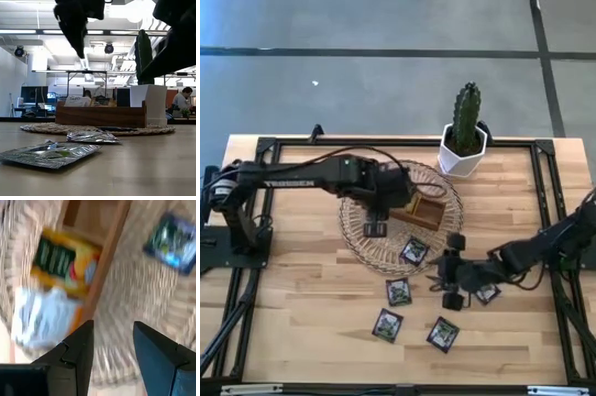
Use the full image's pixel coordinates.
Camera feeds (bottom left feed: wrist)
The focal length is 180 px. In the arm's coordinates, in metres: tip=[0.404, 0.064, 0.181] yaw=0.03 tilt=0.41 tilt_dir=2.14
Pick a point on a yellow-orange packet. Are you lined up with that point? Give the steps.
Yellow-orange packet: pixel (64, 260)
Spot straight below the gripper: (131, 311)
Gap right in the image ≈ -0.084 m
Gap up in the image ≈ 0.071 m
Image right, in the arm's axes = (cos(yaw), sin(yaw)) = (cos(0.03), sin(0.03)) = (1.000, 0.030)
Image up, in the arm's axes = (-sin(yaw), cos(yaw)) = (-0.030, 1.000)
Move = gap right · image right + gap up · image up = -0.084 · (1.000, 0.030) + 0.071 · (-0.030, 1.000) = (-0.086, 0.068) m
New position = tip + move = (0.404, 0.064) + (-0.086, 0.068) = (0.318, 0.132) m
Distance to move = √((-0.086)² + 0.068²) = 0.110 m
Lined up (within 0.02 m)? 0.110 ≥ 0.02, so no
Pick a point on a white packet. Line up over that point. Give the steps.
White packet: pixel (43, 322)
Spot straight below the gripper: (131, 311)
Gap right in the image ≈ -0.103 m
Gap up in the image ≈ -0.010 m
Image right, in the arm's axes = (cos(yaw), sin(yaw)) = (cos(0.03), sin(0.03)) = (1.000, 0.030)
Image up, in the arm's axes = (-sin(yaw), cos(yaw)) = (-0.030, 1.000)
Move = gap right · image right + gap up · image up = -0.103 · (1.000, 0.030) + (-0.010) · (-0.030, 1.000) = (-0.103, -0.013) m
New position = tip + move = (0.404, 0.064) + (-0.103, -0.013) = (0.301, 0.051) m
Distance to move = √((-0.103)² + (-0.013)²) = 0.104 m
Lined up before the move (within 0.02 m)? 0.104 ≥ 0.02, so no
